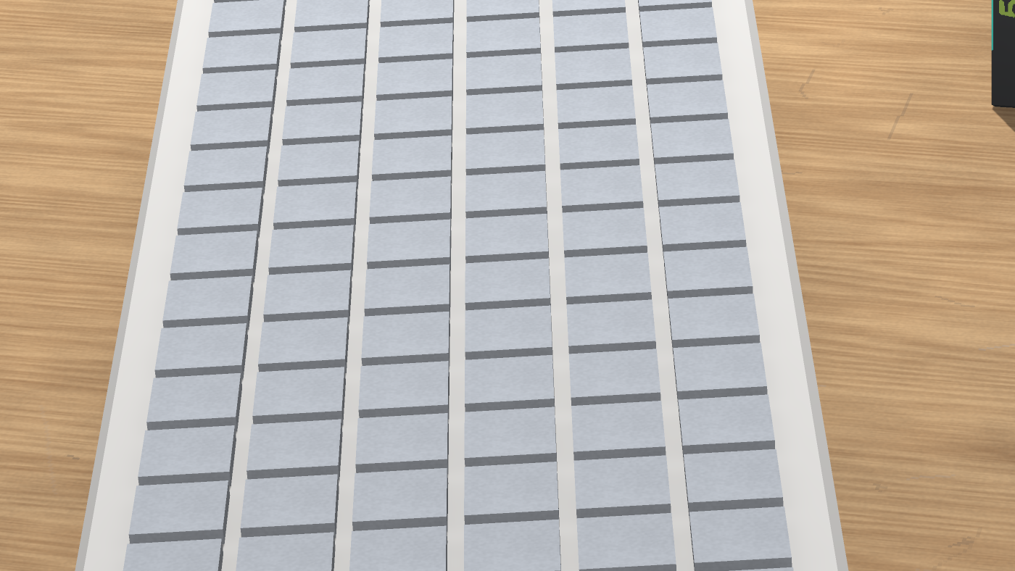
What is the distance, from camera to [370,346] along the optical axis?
0.672 meters

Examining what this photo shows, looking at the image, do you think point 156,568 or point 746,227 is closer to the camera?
point 156,568

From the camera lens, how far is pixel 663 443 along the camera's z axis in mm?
634

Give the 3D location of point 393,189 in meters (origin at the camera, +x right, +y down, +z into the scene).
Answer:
(-0.023, -0.019, 0.728)

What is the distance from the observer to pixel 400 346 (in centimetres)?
67.1

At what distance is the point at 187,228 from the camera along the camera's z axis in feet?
2.359

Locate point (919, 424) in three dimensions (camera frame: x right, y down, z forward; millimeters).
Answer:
(75, 25, 668)

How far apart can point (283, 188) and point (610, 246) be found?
7.3 centimetres

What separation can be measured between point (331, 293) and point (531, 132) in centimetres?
7.6

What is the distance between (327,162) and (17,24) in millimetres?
144

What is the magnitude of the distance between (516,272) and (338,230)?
1.62 inches

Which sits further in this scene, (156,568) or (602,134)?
(602,134)

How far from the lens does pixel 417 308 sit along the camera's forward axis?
0.685 meters

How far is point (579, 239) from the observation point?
704mm

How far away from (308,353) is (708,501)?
0.302 ft

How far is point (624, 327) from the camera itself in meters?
0.672

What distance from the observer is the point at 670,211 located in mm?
712

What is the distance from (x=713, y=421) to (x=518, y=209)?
0.307 feet

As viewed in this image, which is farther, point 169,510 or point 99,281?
point 99,281

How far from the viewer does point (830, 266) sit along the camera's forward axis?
72.4 cm

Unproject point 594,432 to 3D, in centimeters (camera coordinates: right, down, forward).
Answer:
(1.5, 2.6, 63.9)
